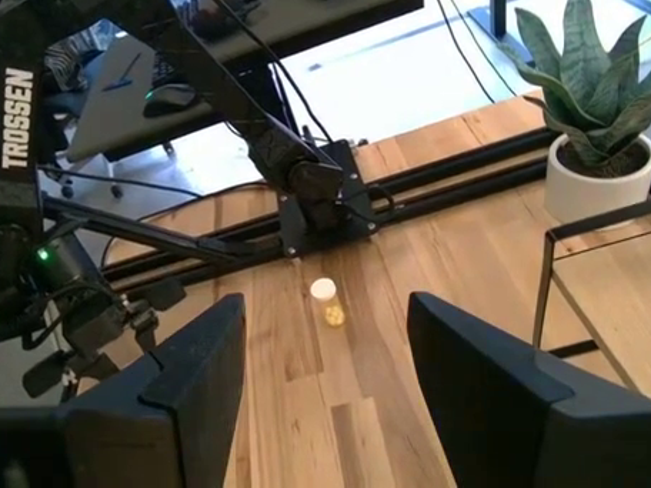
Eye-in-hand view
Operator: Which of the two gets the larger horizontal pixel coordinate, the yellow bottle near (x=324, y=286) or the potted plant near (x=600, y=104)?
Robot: The potted plant.
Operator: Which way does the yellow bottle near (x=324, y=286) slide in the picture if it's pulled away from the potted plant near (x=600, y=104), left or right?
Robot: Left.
